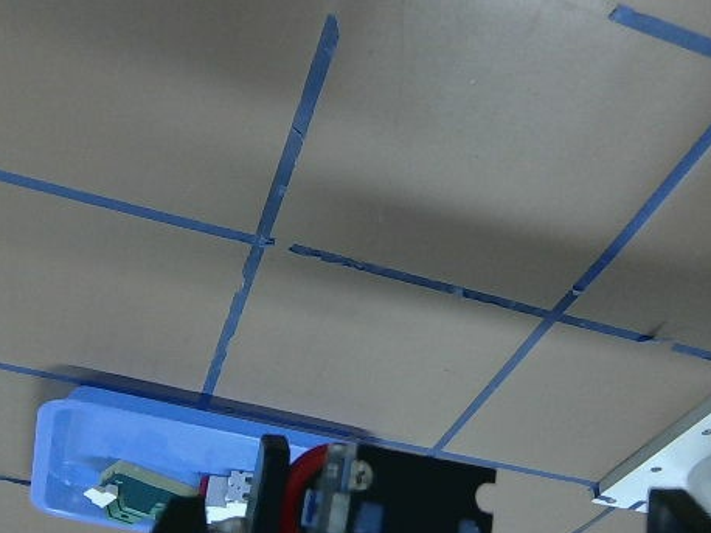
(1) Between the spot at pixel column 387, row 182 and the spot at pixel column 25, row 404, what's closest to the camera?
Solution: spot at pixel column 387, row 182
(2) From where this photo was taken, how far away is the spot at pixel column 556, row 222, in centimetres?
Solution: 49.7
(3) Which is farther out, the spot at pixel column 142, row 496 or the spot at pixel column 485, row 179?
Solution: spot at pixel column 142, row 496
(4) Kindly provide the distance between the spot at pixel column 556, row 222 and the spot at pixel column 230, row 378. Measure in centimetres.
Solution: 32.5
